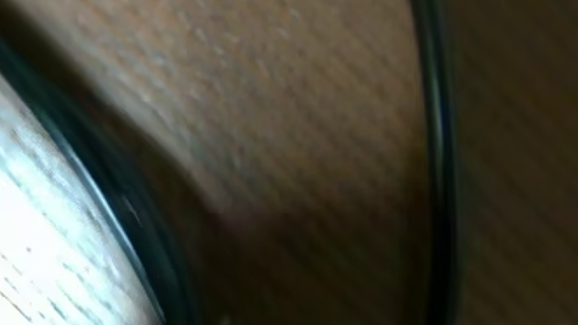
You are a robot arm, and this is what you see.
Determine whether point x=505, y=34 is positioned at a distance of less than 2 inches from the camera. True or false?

false

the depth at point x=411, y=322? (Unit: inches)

4.1

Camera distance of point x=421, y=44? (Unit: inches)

3.9

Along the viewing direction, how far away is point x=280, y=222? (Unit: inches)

3.9

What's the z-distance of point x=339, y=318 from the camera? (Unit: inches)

4.0

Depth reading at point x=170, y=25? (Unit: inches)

3.7

